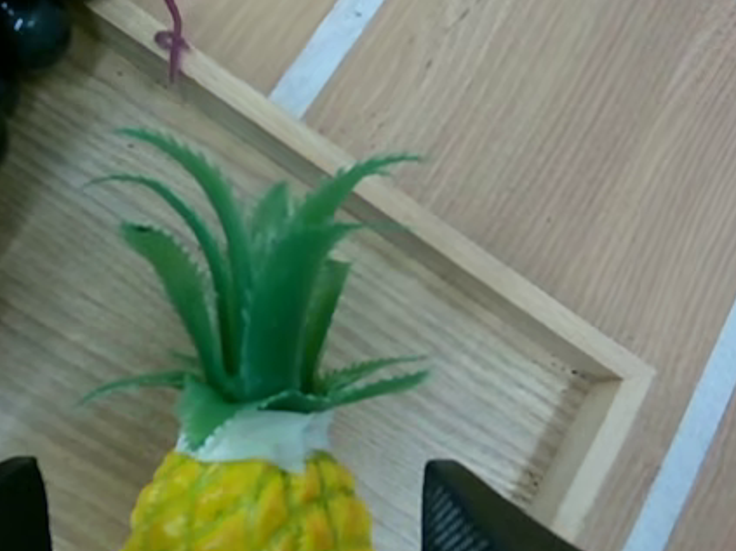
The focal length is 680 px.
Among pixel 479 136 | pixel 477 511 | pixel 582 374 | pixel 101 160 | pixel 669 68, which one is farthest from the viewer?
pixel 669 68

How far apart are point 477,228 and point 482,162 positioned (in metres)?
0.022

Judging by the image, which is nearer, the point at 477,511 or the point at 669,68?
the point at 477,511

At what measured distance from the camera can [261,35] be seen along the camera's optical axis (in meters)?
0.212

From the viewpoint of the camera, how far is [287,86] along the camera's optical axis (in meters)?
0.210

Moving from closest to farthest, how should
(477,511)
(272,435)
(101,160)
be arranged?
(477,511) < (272,435) < (101,160)

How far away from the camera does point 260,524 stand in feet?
0.401

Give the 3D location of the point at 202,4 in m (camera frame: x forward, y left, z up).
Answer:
(0.209, 0.051, 0.084)

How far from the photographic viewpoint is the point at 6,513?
0.098m

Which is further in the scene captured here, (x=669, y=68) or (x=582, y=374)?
(x=669, y=68)

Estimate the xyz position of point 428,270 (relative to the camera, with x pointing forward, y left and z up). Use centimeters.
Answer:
(19.9, -1.7, 0.1)

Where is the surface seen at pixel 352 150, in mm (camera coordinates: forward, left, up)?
(211, 5, 39)

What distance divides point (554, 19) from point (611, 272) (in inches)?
3.48

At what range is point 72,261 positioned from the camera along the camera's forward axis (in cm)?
17.5

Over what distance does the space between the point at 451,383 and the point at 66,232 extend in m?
0.114

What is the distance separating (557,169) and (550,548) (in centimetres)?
16.4

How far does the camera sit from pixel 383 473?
185 millimetres

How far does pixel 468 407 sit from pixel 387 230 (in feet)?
0.183

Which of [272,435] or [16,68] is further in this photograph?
[16,68]

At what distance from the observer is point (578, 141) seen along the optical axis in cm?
23.2

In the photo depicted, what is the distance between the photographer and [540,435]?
19.8 centimetres

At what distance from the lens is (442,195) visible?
0.216m

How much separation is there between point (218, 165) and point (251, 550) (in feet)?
0.360
